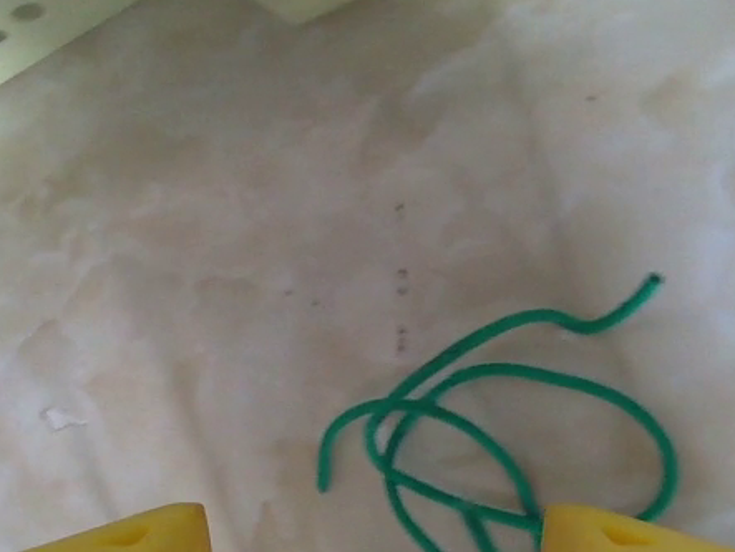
Q1. The surface at x=27, y=50 — depth, in inches? Reply in plain English.
A1. Depth: 7.6 inches.

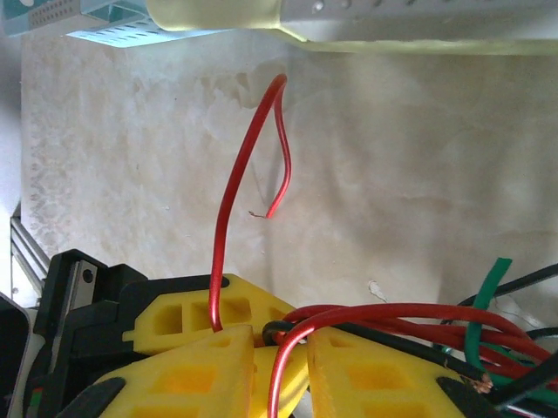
Q2. The surface at x=546, y=271 — depth, in inches? Reply in plain English.
A2. Depth: 4.6 inches.

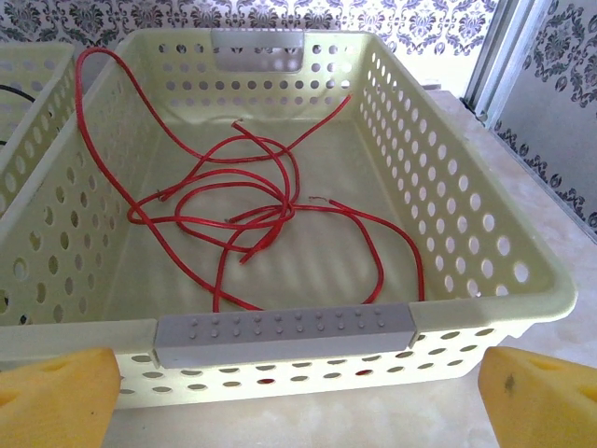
Q3. The surface at x=328, y=417 — depth, in inches? Reply in plain English.
A3. Depth: 6.6 inches.

